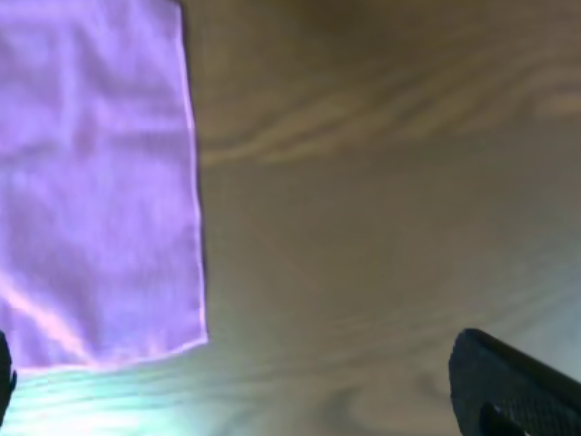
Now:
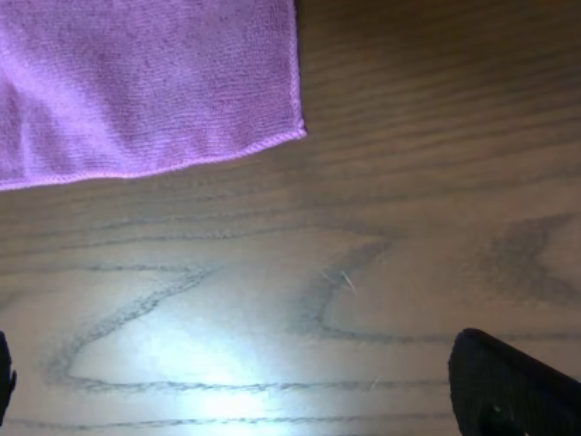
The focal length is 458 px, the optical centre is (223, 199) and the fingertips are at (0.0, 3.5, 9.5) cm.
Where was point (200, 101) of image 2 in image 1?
[143, 324]
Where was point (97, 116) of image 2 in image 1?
[72, 329]
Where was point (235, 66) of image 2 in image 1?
[166, 302]
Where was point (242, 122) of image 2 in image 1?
[169, 336]
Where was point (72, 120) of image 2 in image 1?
[52, 330]
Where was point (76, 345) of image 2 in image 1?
out of view
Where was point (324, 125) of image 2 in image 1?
[220, 336]
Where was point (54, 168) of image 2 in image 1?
[37, 363]
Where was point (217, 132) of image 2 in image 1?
[154, 343]
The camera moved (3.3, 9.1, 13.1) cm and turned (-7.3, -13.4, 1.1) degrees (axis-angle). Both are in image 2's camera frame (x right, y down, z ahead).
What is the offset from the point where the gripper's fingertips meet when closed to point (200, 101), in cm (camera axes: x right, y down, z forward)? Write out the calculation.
Same point in image 1: (143, 324)
Lens distortion: small
Corrected for the turn = (143, 324) rotated by (7.3, 13.4, -1.1) degrees = (254, 262)
Disparity in y = 262 - 101 = 161 px
Pixels from centre = 262 - 199 = 63 px
Depth = (focal length * move down - pixels from centre * move ahead) / disparity = (458 * 9.1 - 63 * 13.1) / 161 = (4167.8 - 825.3) / 161 = 3342.5 / 161 = 20.8 cm
Right of the camera = (x - centre x) * depth / focal length = (200 - 223) * 20.8 / 458 = -1.0 cm
Down from the camera = (y - centre y) * depth / focal length = (101 - 199) * 20.8 / 458 = -4.5 cm
From the fingertips = (right, down, depth) - fingertips = (-1.0, -4.5, 20.8) - (0.0, 3.5, 9.5) = (-1.0, -8.0, 11.3) cm
Would closing now pinch that exact spot? no
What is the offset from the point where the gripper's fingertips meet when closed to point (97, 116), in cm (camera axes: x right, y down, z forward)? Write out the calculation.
Same point in image 1: (72, 329)
Lens distortion: small
Corrected for the turn = (72, 329) rotated by (7.3, 13.4, -1.1) degrees = (188, 265)
Disparity in y = 265 - 116 = 149 px
Pixels from centre = 265 - 199 = 66 px
Depth = (focal length * move down - pixels from centre * move ahead) / disparity = (458 * 9.1 - 66 * 13.1) / 149 = (4167.8 - 864.6) / 149 = 3303.2 / 149 = 22.2 cm
Right of the camera = (x - centre x) * depth / focal length = (97 - 223) * 22.2 / 458 = -6.1 cm
Down from the camera = (y - centre y) * depth / focal length = (116 - 199) * 22.2 / 458 = -4.0 cm
From the fingertips = (right, down, depth) - fingertips = (-6.1, -4.0, 22.2) - (0.0, 3.5, 9.5) = (-6.1, -7.5, 12.7) cm
Would closing now pinch that exact spot? no
